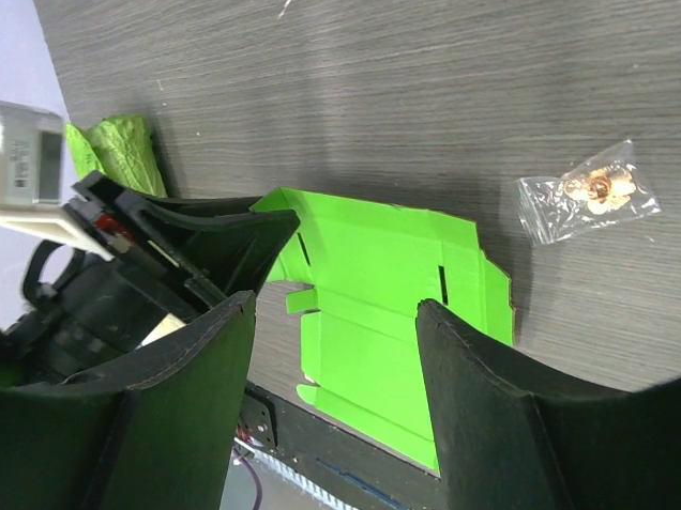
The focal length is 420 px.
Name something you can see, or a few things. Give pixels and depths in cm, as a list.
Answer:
- box (383,308): 32.2 cm

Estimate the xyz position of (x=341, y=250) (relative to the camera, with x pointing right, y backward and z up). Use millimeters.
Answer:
(0, -316, 3)

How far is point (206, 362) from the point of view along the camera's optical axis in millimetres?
97

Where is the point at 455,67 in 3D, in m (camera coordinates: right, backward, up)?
(0.064, -0.232, 0.105)

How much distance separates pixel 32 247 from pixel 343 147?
55.6 centimetres

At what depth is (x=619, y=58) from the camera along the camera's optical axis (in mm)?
187

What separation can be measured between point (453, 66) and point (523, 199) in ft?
0.28

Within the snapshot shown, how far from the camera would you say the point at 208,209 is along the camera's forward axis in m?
0.28

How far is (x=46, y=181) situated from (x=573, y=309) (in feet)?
0.90

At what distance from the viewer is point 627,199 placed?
203 millimetres

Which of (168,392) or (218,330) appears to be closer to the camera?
(168,392)

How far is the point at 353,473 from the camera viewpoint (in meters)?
0.43

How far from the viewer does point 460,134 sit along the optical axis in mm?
244

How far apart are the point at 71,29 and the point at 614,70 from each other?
0.55 meters

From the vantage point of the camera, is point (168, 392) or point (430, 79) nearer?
point (168, 392)

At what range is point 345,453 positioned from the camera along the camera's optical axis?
1.401ft

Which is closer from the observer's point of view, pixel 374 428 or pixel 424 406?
pixel 424 406

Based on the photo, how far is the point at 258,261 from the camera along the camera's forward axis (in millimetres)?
278
